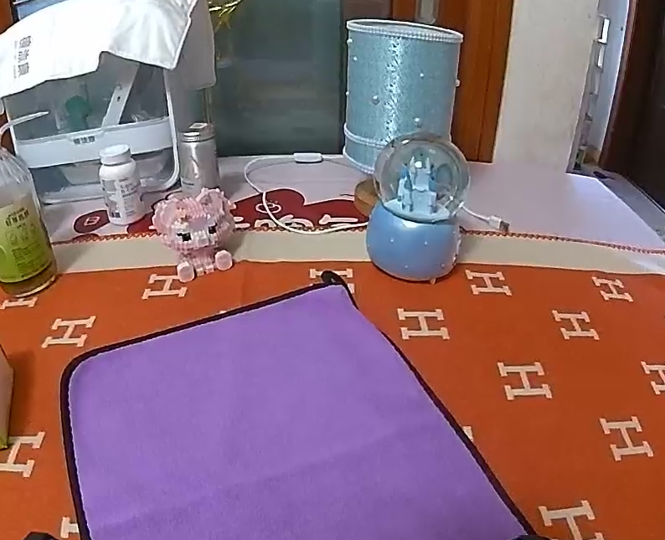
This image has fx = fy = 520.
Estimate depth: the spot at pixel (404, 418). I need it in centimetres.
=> Approximately 38.9 centimetres.
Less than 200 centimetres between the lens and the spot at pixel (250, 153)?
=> Yes.
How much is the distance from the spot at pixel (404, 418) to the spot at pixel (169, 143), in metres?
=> Approximately 0.490 metres.
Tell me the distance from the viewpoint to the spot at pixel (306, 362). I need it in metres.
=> Approximately 0.432 metres.
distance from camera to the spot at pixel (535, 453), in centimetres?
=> Approximately 37.1 centimetres.
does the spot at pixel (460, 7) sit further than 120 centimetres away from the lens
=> No.
